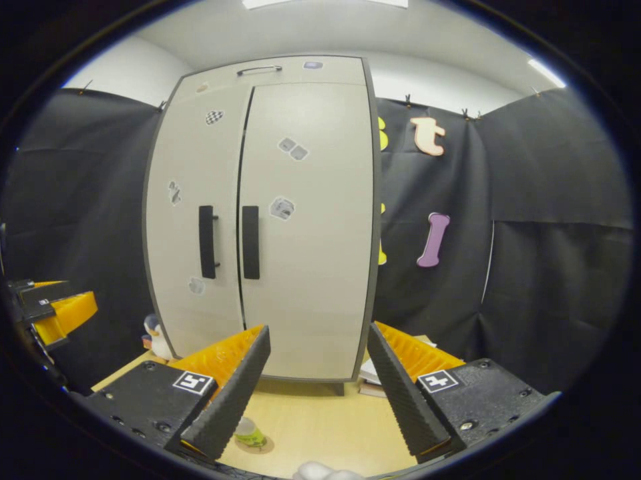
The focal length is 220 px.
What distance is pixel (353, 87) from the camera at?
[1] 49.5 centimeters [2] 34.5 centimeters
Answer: 2
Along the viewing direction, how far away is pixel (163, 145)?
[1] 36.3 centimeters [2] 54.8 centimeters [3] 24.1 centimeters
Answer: 1
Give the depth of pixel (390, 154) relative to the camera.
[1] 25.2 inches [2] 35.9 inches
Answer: 2
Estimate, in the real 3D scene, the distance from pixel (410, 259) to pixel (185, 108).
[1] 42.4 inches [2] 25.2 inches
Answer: 1
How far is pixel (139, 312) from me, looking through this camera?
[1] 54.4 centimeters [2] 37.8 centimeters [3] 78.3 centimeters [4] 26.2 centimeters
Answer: 3
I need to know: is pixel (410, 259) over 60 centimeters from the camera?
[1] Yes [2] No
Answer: 1
